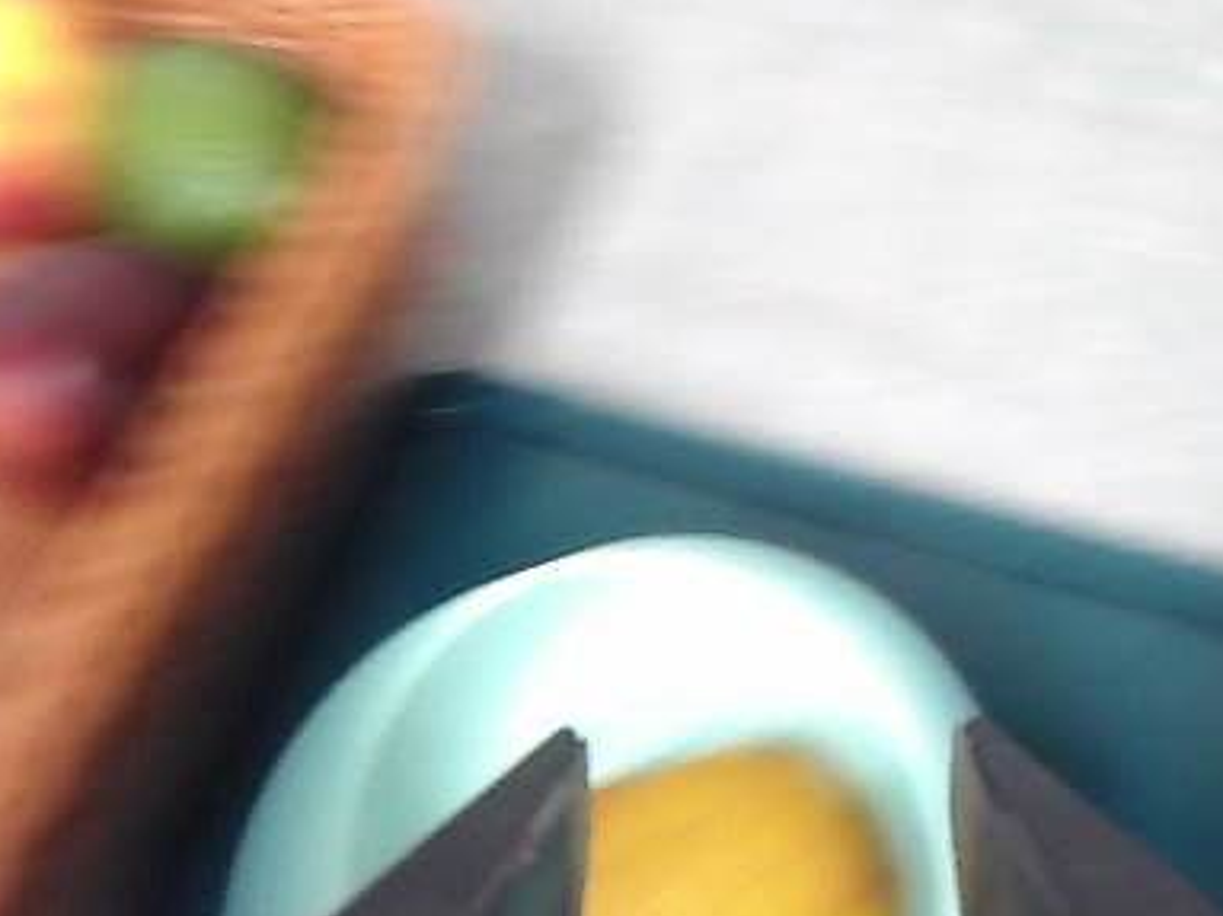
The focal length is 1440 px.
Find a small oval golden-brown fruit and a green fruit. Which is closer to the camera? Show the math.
Small oval golden-brown fruit: pixel (742, 901), depth ≈ 24.7 cm
Green fruit: pixel (209, 142), depth ≈ 31.6 cm
Compare the depths: 24.7 < 31.6
Closer to the camera: small oval golden-brown fruit
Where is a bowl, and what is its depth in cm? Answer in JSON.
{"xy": [662, 646], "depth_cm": 27.6}
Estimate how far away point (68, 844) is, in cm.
30.7
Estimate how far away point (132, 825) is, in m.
0.321
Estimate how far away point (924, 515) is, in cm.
31.3
